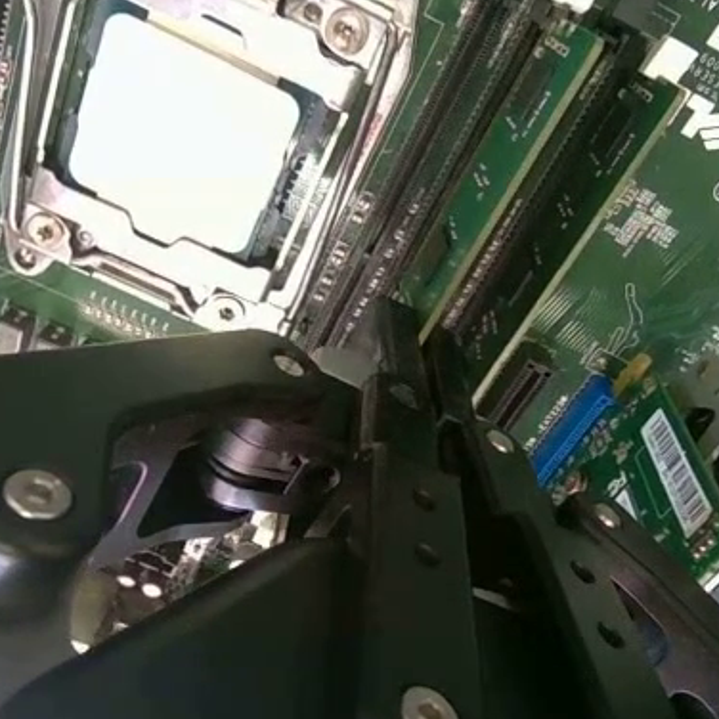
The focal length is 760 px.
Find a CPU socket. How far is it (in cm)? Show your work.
Location: (211, 85)
Edge pixels: (13, 109), (373, 146)
Span in pixels = √((373 − 13)² + (146 − 109)²) = 362 px
Actual span ≈ 7.9 cm
Depth = focal length × actual span ÷ span in pixels = 760 × 7.9 ÷ 362 = 16.6 cm
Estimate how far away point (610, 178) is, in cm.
13.9
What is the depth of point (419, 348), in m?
0.148
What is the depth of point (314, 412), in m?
0.120
